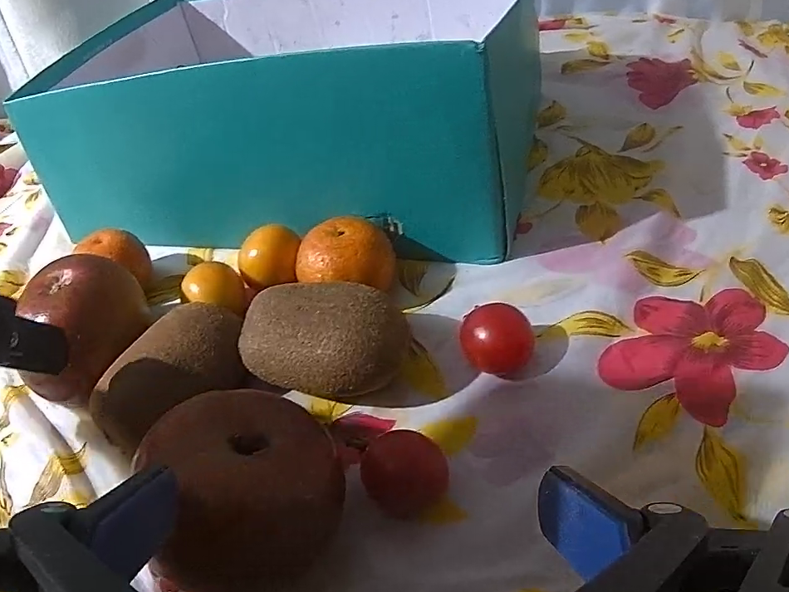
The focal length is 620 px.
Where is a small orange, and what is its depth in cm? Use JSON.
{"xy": [344, 249], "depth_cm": 26.1}
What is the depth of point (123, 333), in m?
0.249
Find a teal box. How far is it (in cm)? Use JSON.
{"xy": [376, 84], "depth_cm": 23.2}
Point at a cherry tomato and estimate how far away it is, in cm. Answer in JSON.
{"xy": [496, 335], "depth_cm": 22.5}
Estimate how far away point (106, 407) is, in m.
0.225
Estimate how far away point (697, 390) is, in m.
0.208
